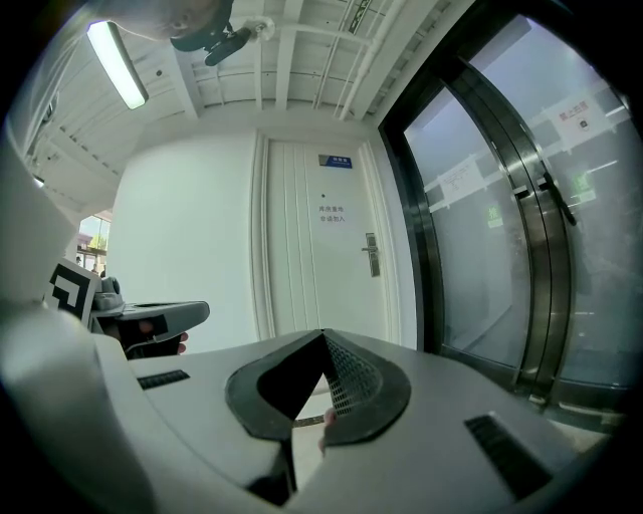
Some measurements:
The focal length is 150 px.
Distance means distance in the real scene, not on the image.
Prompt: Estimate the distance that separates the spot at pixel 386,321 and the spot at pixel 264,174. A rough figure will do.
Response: Approximately 143 cm.

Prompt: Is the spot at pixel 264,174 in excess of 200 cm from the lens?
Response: No.

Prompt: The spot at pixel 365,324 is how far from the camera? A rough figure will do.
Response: Approximately 104 cm.

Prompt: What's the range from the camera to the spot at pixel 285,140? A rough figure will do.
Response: Approximately 106 cm.

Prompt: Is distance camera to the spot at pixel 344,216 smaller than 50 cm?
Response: No.

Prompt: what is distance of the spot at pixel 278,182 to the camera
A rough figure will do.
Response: Approximately 102 cm.

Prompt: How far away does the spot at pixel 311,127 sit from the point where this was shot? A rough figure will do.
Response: Approximately 112 cm.

